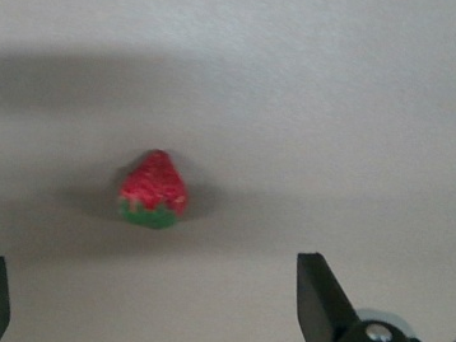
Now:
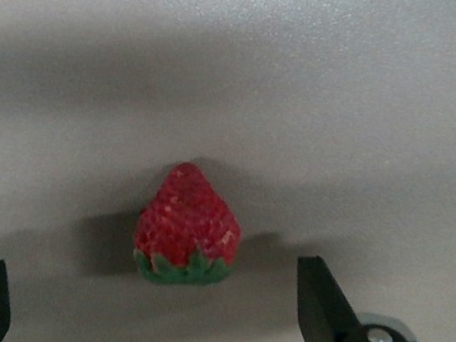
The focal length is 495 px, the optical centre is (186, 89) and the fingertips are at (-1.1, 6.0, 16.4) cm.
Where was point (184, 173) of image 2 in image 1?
[159, 155]
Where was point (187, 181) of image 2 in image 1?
[160, 161]
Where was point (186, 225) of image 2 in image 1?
[156, 186]
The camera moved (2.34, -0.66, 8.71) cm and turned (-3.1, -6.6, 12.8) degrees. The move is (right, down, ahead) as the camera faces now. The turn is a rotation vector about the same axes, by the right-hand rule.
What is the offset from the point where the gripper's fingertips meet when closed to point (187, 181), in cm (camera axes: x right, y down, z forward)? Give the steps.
Match in image 1: (160, 161)
Lens distortion: small
With the camera's turn undone = (160, 161) rotated by (3.1, 6.6, -12.8) degrees = (230, 132)
Parallax in y = 132 − 181 = -49 px
Pixels from centre = 132 − 89 = 43 px
Depth = (focal length × move down − pixels from centre × move ahead) ÷ parallax = (495 × (-0.66) − 43 × 8.71) ÷ (-49) = (-326.7 − 374.53) ÷ (-49) = -701.23 ÷ (-49) = 14.3 cm
Right of the camera = (x − centre x) × depth ÷ focal length = (187 − 186) × 14.3 ÷ 495 = 0.0 cm
Down from the camera = (y − centre y) × depth ÷ focal length = (181 − 89) × 14.3 ÷ 495 = 2.7 cm
From the fingertips = (right, down, depth) − fingertips = (0.0, 2.7, 14.3) − (-1.1, 6.0, 16.4) = (1.1, -3.3, -2.1) cm
Between the fingers? no
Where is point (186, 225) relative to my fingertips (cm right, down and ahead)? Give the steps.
Match in image 1: (156, 186)
Lens distortion: small
With the camera's turn undone = (156, 186) rotated by (3.1, 6.6, -12.8) degrees = (232, 157)
Parallax in y = 157 − 225 = -68 px
Pixels from centre = 157 − 89 = 68 px
Depth = (focal length × move down − pixels from centre × move ahead) ÷ parallax = (495 × (-0.66) − 68 × 8.71) ÷ (-68) = (-326.7 − 592.28) ÷ (-68) = -918.98 ÷ (-68) = 13.5 cm
Right of the camera = (x − centre x) × depth ÷ focal length = (186 − 186) × 13.5 ÷ 495 = 0.0 cm
Down from the camera = (y − centre y) × depth ÷ focal length = (225 − 89) × 13.5 ÷ 495 = 3.7 cm
From the fingertips = (right, down, depth) − fingertips = (0.0, 3.7, 13.5) − (-1.1, 6.0, 16.4) = (1.1, -2.3, -2.9) cm
Between the fingers? no
